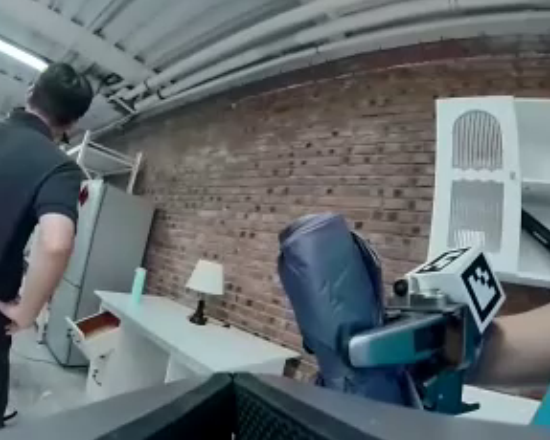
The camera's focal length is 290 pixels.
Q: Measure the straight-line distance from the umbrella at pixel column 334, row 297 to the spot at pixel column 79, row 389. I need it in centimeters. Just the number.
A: 219.8
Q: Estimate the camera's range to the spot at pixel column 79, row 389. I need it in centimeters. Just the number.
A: 152.7
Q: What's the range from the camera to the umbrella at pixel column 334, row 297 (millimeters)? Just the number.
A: 219
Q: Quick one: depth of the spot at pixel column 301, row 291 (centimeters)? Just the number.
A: 22.6
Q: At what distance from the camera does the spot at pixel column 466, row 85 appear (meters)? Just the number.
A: 1.325
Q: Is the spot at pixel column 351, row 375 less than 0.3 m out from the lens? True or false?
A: True.
